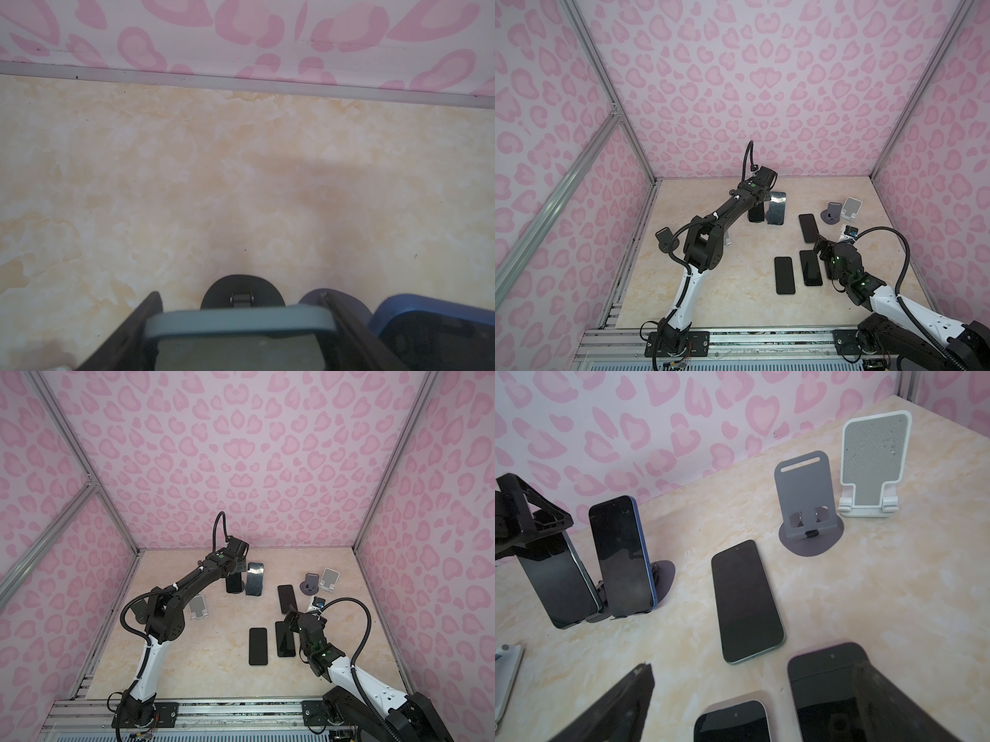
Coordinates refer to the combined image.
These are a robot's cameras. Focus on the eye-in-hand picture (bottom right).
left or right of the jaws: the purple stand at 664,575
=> Left.
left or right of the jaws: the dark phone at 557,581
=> Left.
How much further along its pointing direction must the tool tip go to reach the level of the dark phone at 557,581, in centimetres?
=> 18 centimetres.
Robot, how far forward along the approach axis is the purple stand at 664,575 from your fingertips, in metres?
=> 0.22 metres.
